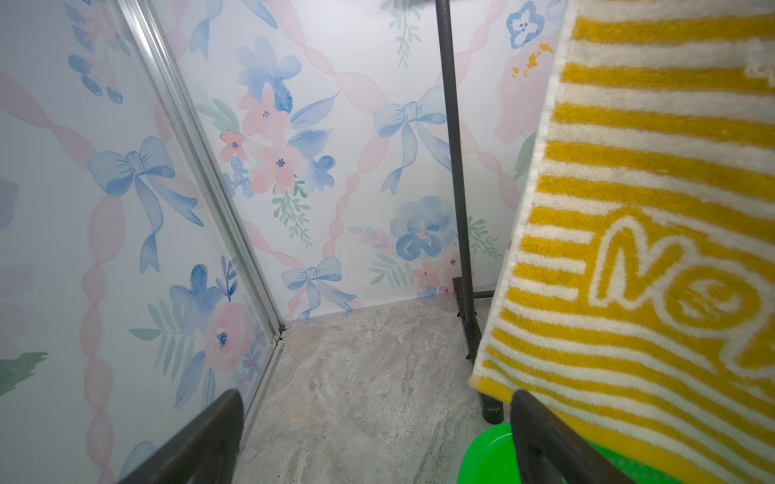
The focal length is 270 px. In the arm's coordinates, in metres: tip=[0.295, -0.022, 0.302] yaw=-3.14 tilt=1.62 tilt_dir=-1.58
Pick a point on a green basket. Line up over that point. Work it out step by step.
Green basket: pixel (488, 466)
Spot straight below the gripper: below the image
Offset right in the image ≈ 0.059 m
Offset up in the image ≈ 0.086 m
Image right, in the arm's axes = (cos(yaw), sin(yaw)) = (cos(-3.14), sin(-3.14)) = (-1.000, -0.002)
Image up, in the arm's axes = (-sin(yaw), cos(yaw)) = (0.002, -1.000)
Move = offset right × image right + offset up × image up = 0.059 × (-1.000, -0.002) + 0.086 × (0.002, -1.000) = (-0.059, -0.086) m
Goal = tip + move = (0.295, -0.022) + (-0.059, -0.086) = (0.236, -0.108) m
Length of the move = √((-0.059)² + (-0.086)²) = 0.104 m
Lined up before the move (within 0.02 m)? 0.104 ≥ 0.02, so no
